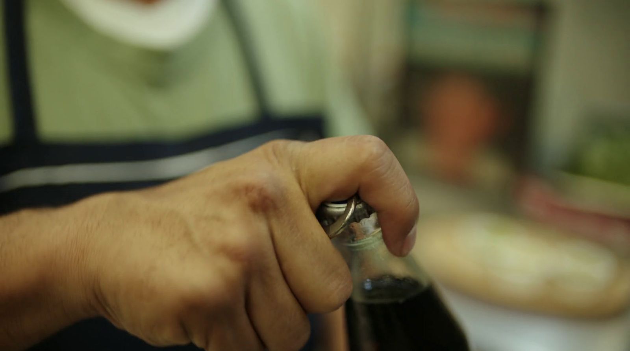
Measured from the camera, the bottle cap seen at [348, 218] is 36.5 cm away.
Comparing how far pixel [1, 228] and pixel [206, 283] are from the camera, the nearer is pixel [206, 283].
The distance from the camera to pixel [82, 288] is 37.6 cm.
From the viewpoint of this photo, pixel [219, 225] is 36.6 cm away.
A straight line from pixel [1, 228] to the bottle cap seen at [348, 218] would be 19.3 cm long.
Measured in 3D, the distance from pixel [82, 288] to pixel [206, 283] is 7.2 cm.
